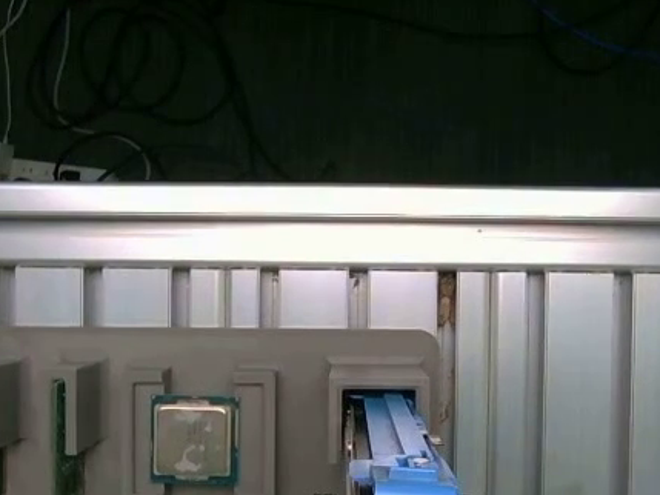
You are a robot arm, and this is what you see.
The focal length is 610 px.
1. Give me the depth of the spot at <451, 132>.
The camera is 43.5 in from the spot at <451, 132>.
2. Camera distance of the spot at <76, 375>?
Its depth is about 9.7 in.
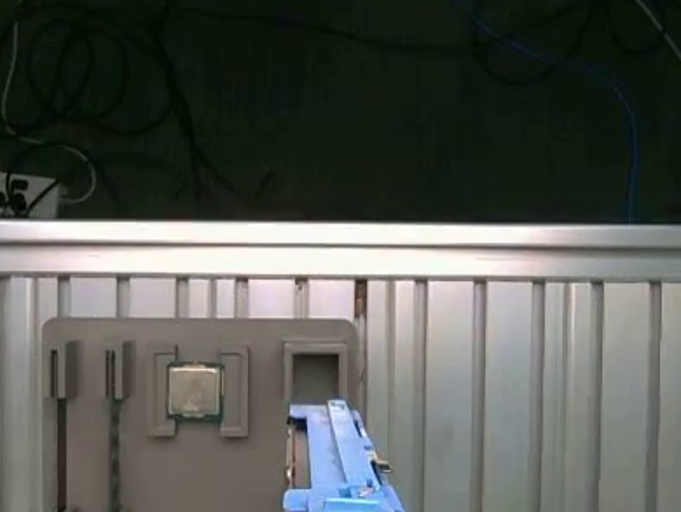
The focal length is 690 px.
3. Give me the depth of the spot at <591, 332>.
The camera is 18.6 in from the spot at <591, 332>.
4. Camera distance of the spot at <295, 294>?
Its depth is about 18.2 in.
